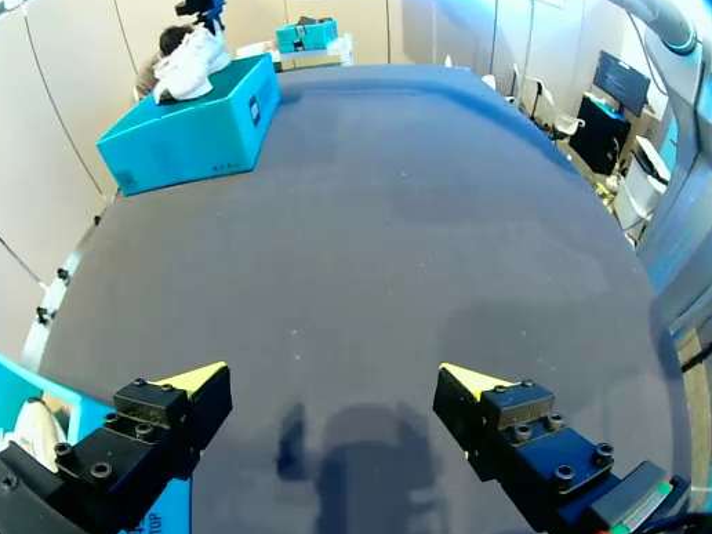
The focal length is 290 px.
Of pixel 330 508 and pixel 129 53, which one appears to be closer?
pixel 330 508

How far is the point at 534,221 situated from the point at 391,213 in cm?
21.7

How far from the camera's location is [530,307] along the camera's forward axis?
28.8 cm

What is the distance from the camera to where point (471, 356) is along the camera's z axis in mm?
260

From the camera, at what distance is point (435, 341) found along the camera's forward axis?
0.894 feet

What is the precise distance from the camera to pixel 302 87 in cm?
71.6

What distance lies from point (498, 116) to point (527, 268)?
471mm

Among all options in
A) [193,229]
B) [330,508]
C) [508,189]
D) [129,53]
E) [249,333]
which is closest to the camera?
[330,508]

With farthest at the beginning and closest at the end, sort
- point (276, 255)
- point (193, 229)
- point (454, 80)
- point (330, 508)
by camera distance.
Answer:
point (454, 80)
point (193, 229)
point (276, 255)
point (330, 508)

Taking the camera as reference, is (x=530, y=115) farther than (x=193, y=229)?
Yes

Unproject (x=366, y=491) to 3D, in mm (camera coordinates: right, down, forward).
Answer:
(12, 187, 190)

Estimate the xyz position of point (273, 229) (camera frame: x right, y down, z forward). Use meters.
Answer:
(-0.107, -0.049, 0.369)

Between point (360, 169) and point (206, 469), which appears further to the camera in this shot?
point (360, 169)

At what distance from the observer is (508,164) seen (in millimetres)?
453

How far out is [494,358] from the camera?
25.7cm

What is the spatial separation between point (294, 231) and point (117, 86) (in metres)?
2.39

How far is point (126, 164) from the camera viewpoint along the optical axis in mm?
394

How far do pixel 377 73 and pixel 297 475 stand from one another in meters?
0.99

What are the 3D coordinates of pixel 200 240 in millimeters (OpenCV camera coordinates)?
(-215, -36, 364)

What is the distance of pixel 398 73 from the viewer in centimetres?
77.9

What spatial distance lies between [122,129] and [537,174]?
82.1 centimetres

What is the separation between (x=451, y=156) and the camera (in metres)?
0.46

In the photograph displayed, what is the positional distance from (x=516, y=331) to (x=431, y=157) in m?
0.32
